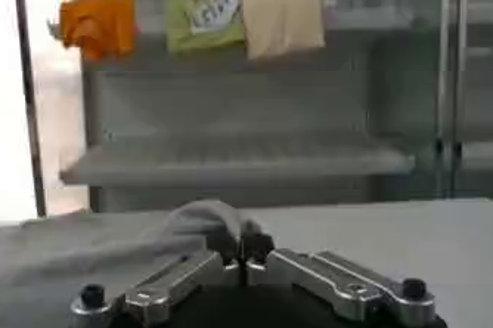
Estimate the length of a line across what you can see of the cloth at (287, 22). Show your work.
Actual span ≈ 18.7 cm
Opposite edges: (246, 27), (322, 19)
Span in pixels = √((322 - 246)² + (27 - 19)²) = 76 px
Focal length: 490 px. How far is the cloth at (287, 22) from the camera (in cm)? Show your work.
Depth = focal length · actual span / span in pixels = 490 · 18.7 / 76 = 120.6 cm
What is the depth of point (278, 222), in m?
0.638
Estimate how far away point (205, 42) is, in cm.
117.6
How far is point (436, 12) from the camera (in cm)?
110.7
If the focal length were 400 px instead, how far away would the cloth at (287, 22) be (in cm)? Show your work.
Depth = focal length · actual span / span in pixels = 400 · 18.7 / 76 = 98.4 cm
